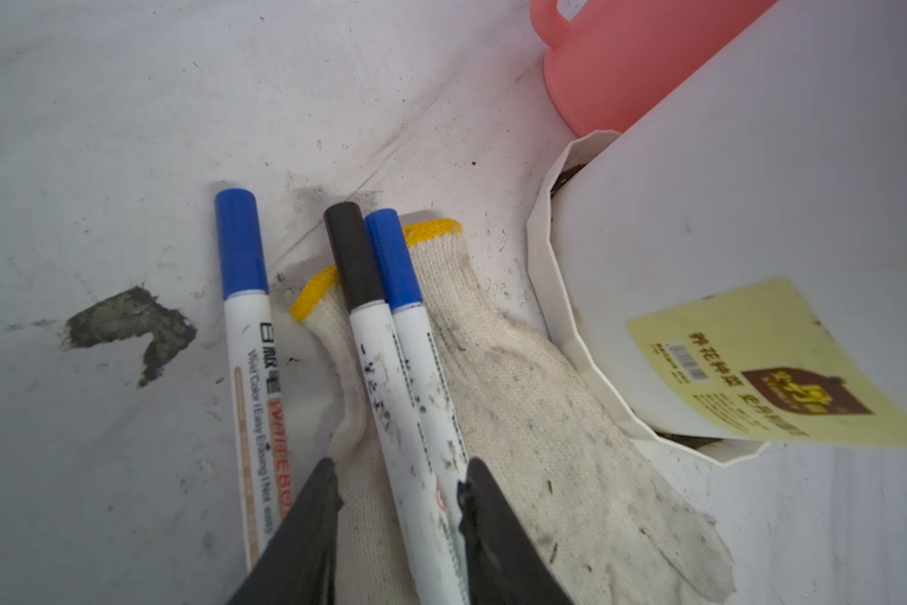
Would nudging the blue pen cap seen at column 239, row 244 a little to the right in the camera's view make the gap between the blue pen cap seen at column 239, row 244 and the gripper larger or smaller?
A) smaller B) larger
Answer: A)
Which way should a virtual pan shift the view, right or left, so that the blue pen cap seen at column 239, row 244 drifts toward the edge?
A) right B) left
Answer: A)
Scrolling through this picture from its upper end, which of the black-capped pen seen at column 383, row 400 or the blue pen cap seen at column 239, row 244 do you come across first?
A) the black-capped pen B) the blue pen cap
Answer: B)
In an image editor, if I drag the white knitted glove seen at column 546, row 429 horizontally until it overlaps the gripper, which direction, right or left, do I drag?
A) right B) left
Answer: B)
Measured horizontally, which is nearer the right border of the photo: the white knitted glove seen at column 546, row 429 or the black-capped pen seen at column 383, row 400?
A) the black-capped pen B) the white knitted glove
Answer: B)
